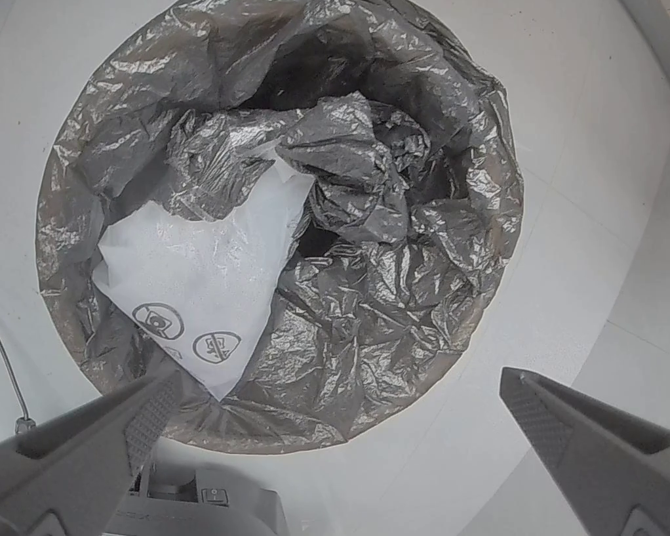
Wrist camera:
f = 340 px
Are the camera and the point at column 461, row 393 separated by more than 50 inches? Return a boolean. False
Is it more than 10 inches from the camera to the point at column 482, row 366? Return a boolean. True
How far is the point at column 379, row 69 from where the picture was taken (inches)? Depth: 5.5 inches.
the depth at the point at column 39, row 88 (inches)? I'd say 9.9 inches.
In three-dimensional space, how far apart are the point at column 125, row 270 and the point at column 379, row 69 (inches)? Around 5.6 inches.
